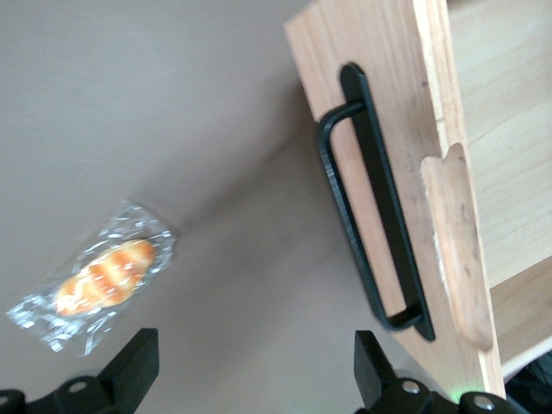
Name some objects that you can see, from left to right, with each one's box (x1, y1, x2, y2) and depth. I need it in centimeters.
- plastic wrapped bread: [7, 201, 176, 355], 39.0 cm
- wooden drawer: [286, 0, 552, 399], 28.7 cm

